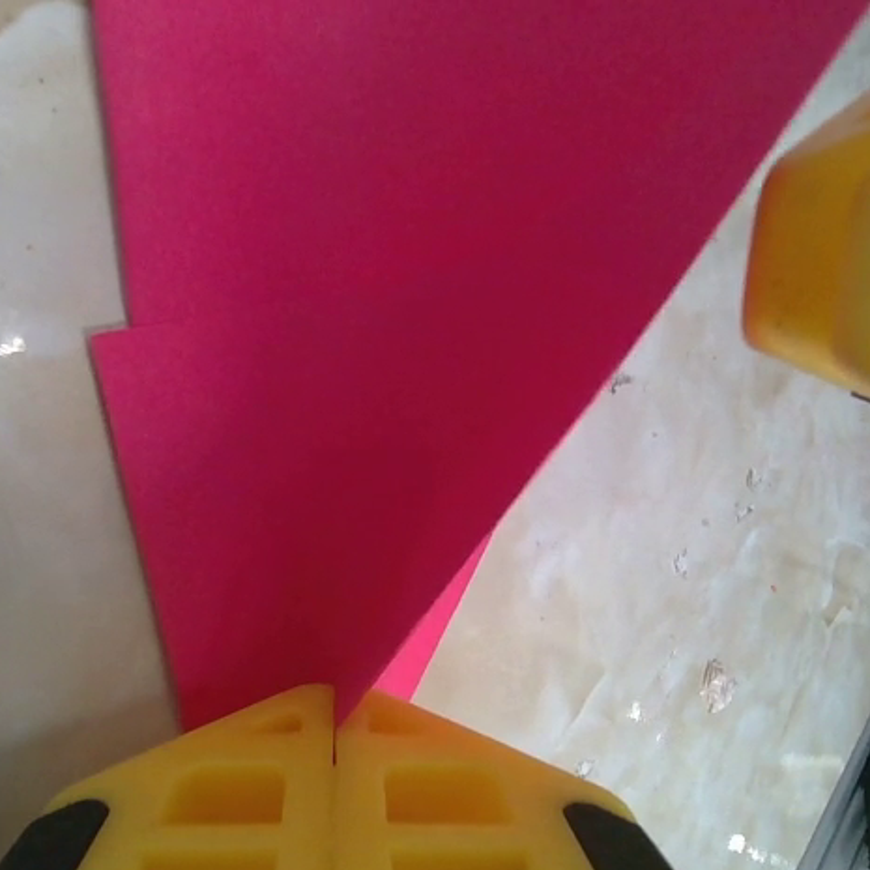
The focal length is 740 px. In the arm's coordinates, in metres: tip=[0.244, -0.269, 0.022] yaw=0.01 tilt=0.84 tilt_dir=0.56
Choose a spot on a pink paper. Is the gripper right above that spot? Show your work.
Pink paper: at (399, 281)
Spot straight below the gripper: (293, 705)
Error right in the image ≈ 0.014 m
Error up in the image ≈ 0.058 m
Image right, in the arm's axes = (cos(yaw), sin(yaw)) = (cos(0.01), sin(0.01)) = (1.000, 0.010)
Image up, in the arm's axes = (-sin(yaw), cos(yaw)) = (-0.010, 1.000)
Move = error right × image right + error up × image up = 0.014 × (1.000, 0.010) + 0.058 × (-0.010, 1.000) = (0.013, 0.058) m
Target = tip + move = (0.244, -0.269) + (0.013, 0.058) = (0.257, -0.211) m
Length of the move = √(0.013² + 0.058²) = 0.059 m
Lined up (within 0.02 m)? 0.059 ≥ 0.02, so no
